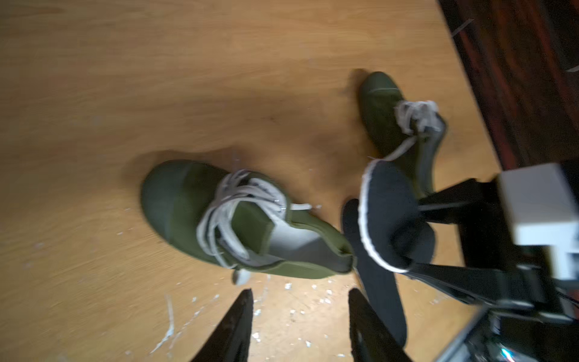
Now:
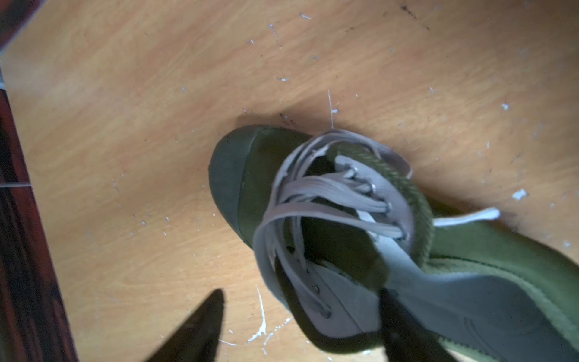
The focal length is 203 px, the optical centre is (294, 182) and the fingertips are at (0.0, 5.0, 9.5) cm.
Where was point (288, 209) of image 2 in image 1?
[235, 198]
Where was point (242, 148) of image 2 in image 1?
[178, 173]
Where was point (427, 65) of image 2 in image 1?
[283, 145]
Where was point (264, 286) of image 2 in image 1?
[175, 289]
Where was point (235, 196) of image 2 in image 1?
[169, 206]
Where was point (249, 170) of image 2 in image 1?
[184, 188]
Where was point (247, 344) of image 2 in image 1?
[149, 357]
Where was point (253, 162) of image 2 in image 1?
[188, 182]
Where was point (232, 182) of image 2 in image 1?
[167, 196]
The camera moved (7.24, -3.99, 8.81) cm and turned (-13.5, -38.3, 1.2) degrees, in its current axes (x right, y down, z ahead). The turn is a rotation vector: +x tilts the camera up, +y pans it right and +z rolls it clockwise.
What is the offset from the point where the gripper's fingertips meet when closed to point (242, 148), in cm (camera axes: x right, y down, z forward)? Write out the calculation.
Same point in image 1: (178, 173)
Lens distortion: small
Corrected for the turn = (178, 173) rotated by (13.5, 38.3, -1.2) degrees = (323, 127)
Shift in x = 323 - 242 = 81 px
Pixels from centre = 323 - 294 = 29 px
Depth = (focal length * move right - pixels from centre * move ahead) / shift = (203 * 7.24 - 29 * 8.81) / 81 = (1469.72 - 255.49) / 81 = 1214.23 / 81 = 15.0 cm
Right of the camera ≈ -3.9 cm
Down from the camera ≈ -2.3 cm
Offset = (right, down, depth) - fingertips = (-3.9, -2.3, 15.0) - (0.0, 5.0, 9.5) = (-3.9, -7.3, 5.5) cm
Is that point where the fingertips would close? no
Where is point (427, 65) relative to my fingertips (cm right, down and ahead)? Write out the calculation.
Same point in image 1: (283, 145)
Lens distortion: small, but non-square pixels can throw off triangulation
Depth ≈ 14.5 cm
Right of the camera ≈ 9.5 cm
Down from the camera ≈ -7.9 cm
Offset = (right, down, depth) - fingertips = (9.5, -7.9, 14.5) - (0.0, 5.0, 9.5) = (9.5, -12.9, 5.0) cm
Is that point where the fingertips would close? no
